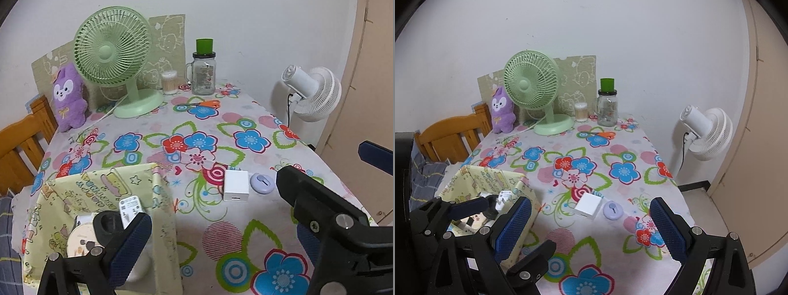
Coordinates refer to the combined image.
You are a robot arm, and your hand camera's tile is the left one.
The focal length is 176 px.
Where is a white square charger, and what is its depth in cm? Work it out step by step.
Position in the image: (235, 185)
Edges: (235, 200), (237, 170)
Size in the image = √((237 - 235)² + (200 - 170)²) = 30 px
Physical size ≈ 4.9 cm
Depth = focal length × physical size / size in the image = 176 × 4.9 / 30 = 28.7 cm
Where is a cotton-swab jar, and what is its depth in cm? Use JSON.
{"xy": [168, 83], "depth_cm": 52.4}
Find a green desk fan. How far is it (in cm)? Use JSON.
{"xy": [115, 58], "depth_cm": 29.0}
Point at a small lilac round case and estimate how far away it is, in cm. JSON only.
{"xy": [262, 181], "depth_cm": 29.5}
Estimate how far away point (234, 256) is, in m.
0.21
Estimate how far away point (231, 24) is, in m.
0.52
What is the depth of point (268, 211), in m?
0.26
